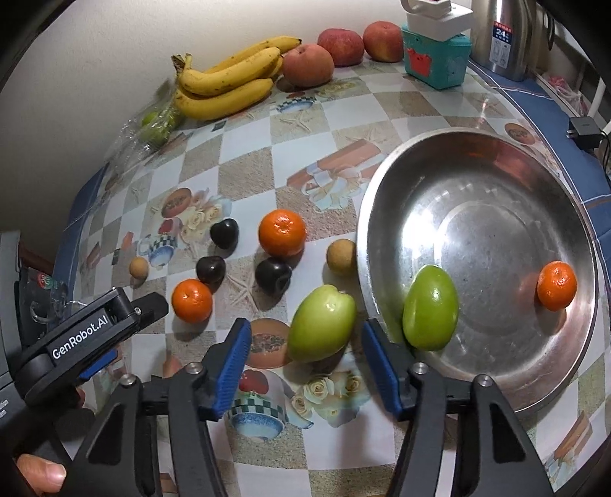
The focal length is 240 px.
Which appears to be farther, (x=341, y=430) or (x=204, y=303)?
(x=204, y=303)

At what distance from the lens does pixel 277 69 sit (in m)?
0.27

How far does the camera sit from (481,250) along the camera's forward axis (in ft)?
0.49

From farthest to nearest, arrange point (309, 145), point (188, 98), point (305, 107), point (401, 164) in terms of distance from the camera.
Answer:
point (188, 98) → point (305, 107) → point (309, 145) → point (401, 164)

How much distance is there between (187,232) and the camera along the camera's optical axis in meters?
0.23

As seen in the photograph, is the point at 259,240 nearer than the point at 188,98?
Yes

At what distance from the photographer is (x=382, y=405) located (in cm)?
13.6

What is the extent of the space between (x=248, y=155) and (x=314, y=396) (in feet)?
0.81

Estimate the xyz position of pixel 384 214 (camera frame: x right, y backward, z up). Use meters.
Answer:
(0.057, -0.158, 0.035)

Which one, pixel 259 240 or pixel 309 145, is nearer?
pixel 259 240

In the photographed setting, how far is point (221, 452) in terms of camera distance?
14.7 centimetres

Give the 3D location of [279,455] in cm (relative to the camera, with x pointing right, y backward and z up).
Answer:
(-2.0, -13.8, -15.2)

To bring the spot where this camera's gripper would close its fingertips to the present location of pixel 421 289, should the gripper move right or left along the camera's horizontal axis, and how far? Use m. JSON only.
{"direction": "right", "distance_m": 0.069}

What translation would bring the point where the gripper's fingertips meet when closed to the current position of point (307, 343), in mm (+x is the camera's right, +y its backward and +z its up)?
(1, -6, -12)

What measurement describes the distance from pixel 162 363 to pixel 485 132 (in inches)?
15.11

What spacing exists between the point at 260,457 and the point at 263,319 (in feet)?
0.40

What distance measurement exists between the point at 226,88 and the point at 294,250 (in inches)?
10.80

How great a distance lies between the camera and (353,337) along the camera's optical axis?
15.8cm

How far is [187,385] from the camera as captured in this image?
0.205 ft

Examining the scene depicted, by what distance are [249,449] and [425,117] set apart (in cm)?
36.8

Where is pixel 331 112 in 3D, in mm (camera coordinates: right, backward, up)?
(32, -232, 175)

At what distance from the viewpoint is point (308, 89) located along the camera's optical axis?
0.862 ft

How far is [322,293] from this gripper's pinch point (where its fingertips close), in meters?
0.02

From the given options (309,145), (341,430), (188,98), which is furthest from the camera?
(188,98)

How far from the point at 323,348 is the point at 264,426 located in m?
0.09

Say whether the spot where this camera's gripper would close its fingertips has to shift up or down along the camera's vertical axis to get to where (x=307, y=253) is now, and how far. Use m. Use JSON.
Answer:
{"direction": "up", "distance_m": 0.044}

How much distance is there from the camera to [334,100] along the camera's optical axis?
240mm
